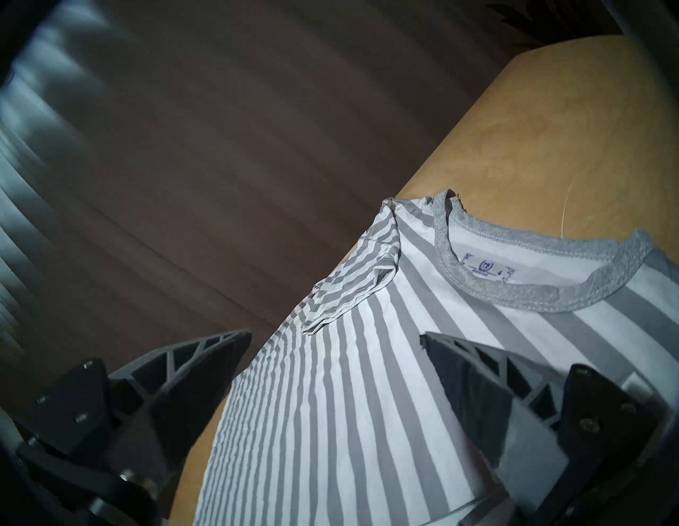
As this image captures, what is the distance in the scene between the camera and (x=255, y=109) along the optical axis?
0.824 m

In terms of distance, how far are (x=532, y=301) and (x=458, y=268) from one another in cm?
8.0

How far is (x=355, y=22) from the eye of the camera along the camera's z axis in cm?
72.6

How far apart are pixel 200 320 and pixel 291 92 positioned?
102.3 centimetres

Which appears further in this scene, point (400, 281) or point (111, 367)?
point (111, 367)

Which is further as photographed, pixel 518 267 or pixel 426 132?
pixel 426 132

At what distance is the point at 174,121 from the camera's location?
0.819 metres

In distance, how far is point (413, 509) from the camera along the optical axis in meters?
0.130

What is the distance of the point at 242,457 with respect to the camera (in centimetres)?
35.0

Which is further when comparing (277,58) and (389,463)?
(277,58)

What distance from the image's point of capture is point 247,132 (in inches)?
33.55

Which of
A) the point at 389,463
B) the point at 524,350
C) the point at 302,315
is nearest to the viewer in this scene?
the point at 524,350

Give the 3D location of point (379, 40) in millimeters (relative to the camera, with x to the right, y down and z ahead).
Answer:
(143, -728, 752)

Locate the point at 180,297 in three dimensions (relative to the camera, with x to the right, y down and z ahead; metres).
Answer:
(-0.694, 0.161, 1.102)

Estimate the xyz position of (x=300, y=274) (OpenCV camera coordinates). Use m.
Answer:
(-0.149, 0.056, 1.089)

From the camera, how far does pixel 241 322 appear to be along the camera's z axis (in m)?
1.169

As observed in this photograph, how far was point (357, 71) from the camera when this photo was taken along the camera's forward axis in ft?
2.594

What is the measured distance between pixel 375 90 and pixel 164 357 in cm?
97.8

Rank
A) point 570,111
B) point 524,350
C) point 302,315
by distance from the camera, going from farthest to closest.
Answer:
point 302,315
point 570,111
point 524,350

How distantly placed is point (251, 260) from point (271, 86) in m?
0.643

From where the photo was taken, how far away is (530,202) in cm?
20.0

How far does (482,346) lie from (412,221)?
27.4cm

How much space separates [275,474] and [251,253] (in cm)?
86.8
